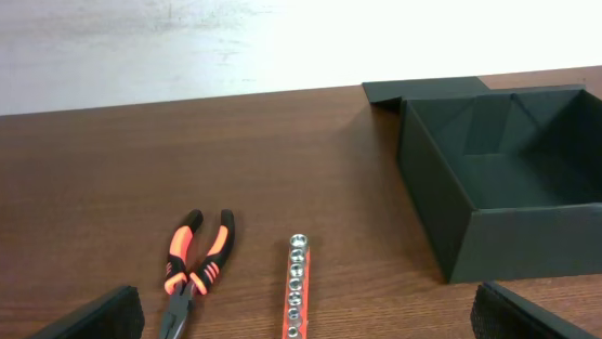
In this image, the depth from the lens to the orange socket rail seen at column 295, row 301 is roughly 25.8 cm.
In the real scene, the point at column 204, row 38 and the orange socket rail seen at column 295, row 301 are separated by 45.4 cm, point to point.
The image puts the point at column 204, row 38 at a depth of 56.1 cm.
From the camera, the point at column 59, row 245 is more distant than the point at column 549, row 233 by 10.1 cm.
